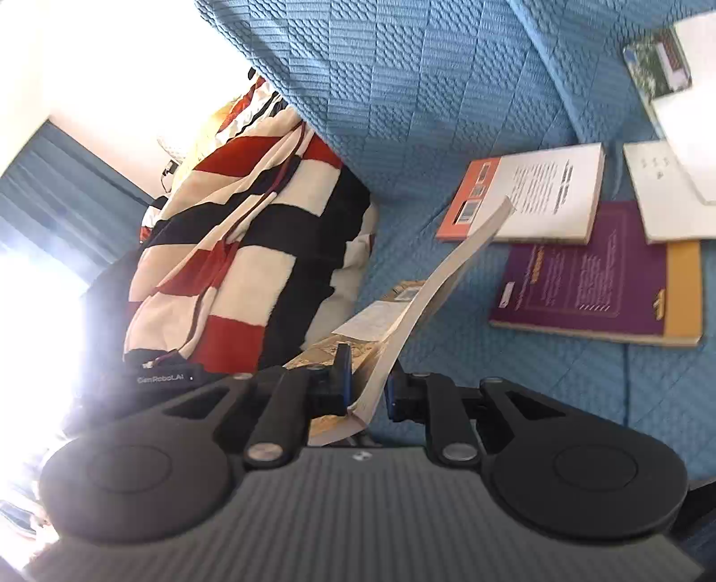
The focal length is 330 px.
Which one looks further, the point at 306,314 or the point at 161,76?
the point at 161,76

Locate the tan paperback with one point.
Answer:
(429, 286)

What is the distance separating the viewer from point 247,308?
414 mm

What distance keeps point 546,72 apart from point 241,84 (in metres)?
1.481

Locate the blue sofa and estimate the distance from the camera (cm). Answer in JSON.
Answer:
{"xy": [447, 67], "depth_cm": 33.2}

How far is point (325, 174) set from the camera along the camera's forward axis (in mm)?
532

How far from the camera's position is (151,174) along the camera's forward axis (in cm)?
228.2

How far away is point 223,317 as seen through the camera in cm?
41.0

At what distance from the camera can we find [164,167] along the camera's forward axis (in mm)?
2137

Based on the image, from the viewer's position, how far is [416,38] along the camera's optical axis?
311 millimetres

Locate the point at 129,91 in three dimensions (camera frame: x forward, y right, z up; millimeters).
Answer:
(1480, -1545, 1243)

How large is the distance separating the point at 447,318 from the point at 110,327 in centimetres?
65.7

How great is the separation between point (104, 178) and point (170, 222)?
2937 mm

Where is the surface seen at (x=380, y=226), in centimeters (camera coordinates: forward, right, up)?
(54.7, 2.5, 9.0)

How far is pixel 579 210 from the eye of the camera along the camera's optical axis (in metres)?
0.282

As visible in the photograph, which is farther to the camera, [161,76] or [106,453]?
[161,76]

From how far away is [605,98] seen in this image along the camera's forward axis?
0.263 meters

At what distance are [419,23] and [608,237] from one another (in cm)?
31.2

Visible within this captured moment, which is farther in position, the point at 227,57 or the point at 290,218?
the point at 227,57

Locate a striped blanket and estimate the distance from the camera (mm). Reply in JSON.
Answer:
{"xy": [251, 250], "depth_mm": 452}
